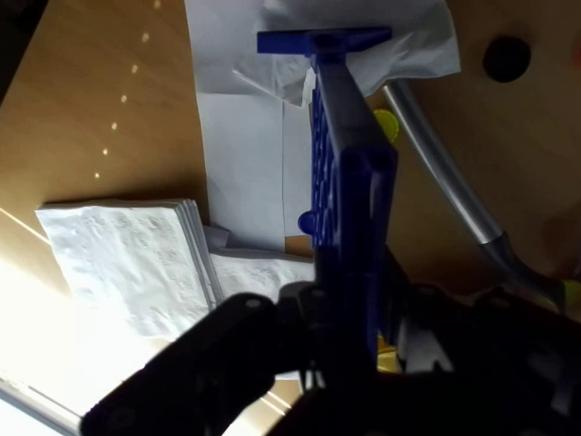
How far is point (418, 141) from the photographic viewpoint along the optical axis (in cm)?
35.5

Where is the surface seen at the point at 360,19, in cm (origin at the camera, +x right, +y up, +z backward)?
(5.1, 14.6, -33.1)

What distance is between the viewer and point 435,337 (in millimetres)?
105

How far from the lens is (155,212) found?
0.408 meters

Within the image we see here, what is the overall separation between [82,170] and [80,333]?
0.738 ft

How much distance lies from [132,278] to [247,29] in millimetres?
274

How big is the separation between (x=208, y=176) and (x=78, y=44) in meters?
0.156

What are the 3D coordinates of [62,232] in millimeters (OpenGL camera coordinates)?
(-233, -14, -443)

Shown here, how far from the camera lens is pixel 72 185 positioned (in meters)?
0.439

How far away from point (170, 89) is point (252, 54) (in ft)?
0.263

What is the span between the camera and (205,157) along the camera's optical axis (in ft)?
1.340

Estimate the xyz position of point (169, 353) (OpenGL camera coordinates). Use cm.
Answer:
(-2.8, -3.1, -10.0)

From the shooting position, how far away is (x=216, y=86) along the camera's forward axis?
14.69 inches

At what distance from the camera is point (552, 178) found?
38.3 centimetres

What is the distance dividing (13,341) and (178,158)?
1.030 feet

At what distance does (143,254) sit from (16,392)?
21.1 cm

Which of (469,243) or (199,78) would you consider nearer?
(199,78)

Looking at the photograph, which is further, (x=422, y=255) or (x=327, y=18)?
(x=422, y=255)

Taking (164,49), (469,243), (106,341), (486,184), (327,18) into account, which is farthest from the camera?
(106,341)

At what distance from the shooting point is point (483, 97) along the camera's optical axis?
358 millimetres

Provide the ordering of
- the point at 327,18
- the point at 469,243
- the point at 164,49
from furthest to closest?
1. the point at 469,243
2. the point at 164,49
3. the point at 327,18

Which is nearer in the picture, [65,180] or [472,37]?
[472,37]

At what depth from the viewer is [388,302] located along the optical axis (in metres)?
0.146
